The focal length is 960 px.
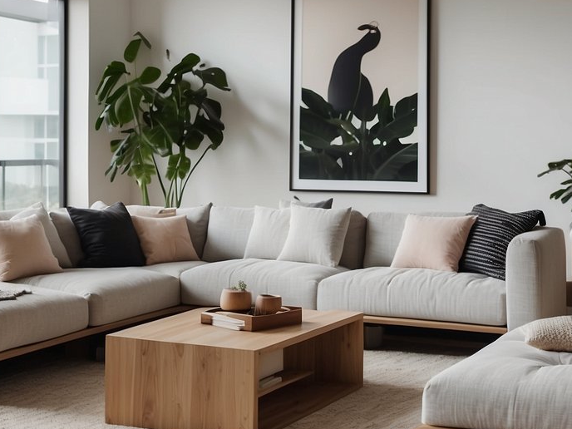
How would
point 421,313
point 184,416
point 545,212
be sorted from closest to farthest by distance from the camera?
point 184,416 < point 421,313 < point 545,212

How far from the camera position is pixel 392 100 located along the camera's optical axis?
24.3 ft

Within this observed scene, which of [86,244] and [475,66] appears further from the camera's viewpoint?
[475,66]

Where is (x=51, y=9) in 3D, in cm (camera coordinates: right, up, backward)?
(-191, 167, -780)

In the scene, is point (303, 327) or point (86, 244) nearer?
point (303, 327)

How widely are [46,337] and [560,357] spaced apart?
7.55 ft

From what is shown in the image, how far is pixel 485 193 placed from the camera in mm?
7223

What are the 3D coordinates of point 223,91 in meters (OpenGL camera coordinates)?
(-0.53, 1.03, -8.02)

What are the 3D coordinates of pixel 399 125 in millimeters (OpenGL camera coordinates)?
(865, 682, -7402)

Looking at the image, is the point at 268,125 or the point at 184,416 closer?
the point at 184,416

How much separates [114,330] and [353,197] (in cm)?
314

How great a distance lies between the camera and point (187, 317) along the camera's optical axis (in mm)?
4177

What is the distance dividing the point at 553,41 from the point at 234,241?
9.19ft

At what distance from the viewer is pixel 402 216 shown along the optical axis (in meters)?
5.81

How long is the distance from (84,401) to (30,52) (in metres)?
4.29

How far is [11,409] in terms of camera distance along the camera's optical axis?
3857 millimetres

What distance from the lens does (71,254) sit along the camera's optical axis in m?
5.54

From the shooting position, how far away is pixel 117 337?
11.9 feet

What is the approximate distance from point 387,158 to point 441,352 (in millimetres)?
2479

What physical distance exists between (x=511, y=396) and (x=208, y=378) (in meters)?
1.29

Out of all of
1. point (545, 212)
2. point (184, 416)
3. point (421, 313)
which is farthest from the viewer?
point (545, 212)

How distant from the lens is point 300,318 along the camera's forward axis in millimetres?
4055

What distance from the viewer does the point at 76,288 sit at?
470 centimetres
